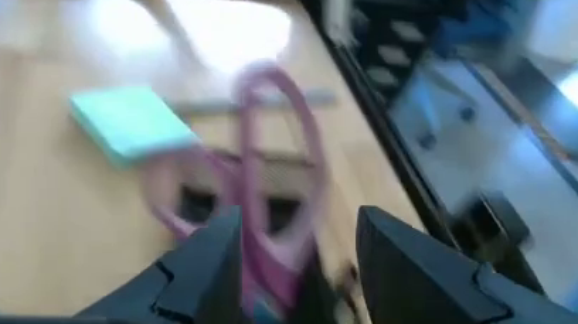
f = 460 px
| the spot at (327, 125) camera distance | 46.2 cm |
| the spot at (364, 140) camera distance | 46.3 cm |
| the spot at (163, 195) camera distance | 33.4 cm |
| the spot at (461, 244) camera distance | 36.9 cm |
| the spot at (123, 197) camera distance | 32.2 cm |
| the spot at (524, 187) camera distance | 198.1 cm |
